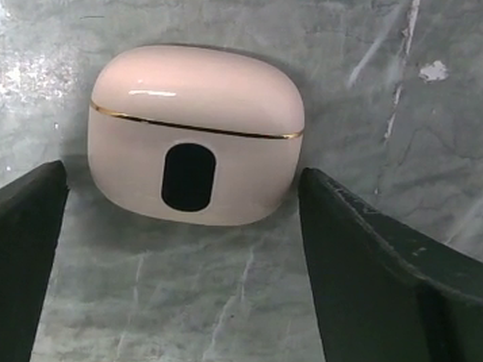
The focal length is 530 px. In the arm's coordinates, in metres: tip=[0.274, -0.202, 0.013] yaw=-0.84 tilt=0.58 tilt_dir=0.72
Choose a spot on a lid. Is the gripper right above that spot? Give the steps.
Lid: at (169, 84)
Where the gripper would land: (181, 178)
Gap right in the picture ≈ -0.002 m
Gap up in the picture ≈ 0.032 m
Picture right, in the arm's axes = (cos(yaw), sin(yaw)) = (cos(-0.84), sin(-0.84)) = (0.667, -0.745)
Picture up, in the arm's axes = (-sin(yaw), cos(yaw)) = (0.745, 0.667)
Move = gap right · picture right + gap up · picture up = -0.002 · (0.667, -0.745) + 0.032 · (0.745, 0.667) = (0.023, 0.023) m
Target = tip + move = (0.274, -0.202) + (0.023, 0.023) = (0.297, -0.179) m
Length of the move = √(0.023² + 0.023²) = 0.033 m
Lined up (within 0.02 m)? 0.033 ≥ 0.02, so no
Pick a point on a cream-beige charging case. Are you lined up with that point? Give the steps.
Cream-beige charging case: at (196, 128)
Where the gripper would land: (181, 178)
Gap right in the picture ≈ 0.004 m
Gap up in the picture ≈ 0.021 m
Picture right, in the arm's axes = (cos(yaw), sin(yaw)) = (cos(-0.84), sin(-0.84)) = (0.667, -0.745)
Picture up, in the arm's axes = (-sin(yaw), cos(yaw)) = (0.745, 0.667)
Move = gap right · picture right + gap up · picture up = 0.004 · (0.667, -0.745) + 0.021 · (0.745, 0.667) = (0.018, 0.011) m
Target = tip + move = (0.274, -0.202) + (0.018, 0.011) = (0.292, -0.191) m
Length of the move = √(0.018² + 0.011²) = 0.021 m
Lined up (within 0.02 m)? 0.021 ≥ 0.02, so no
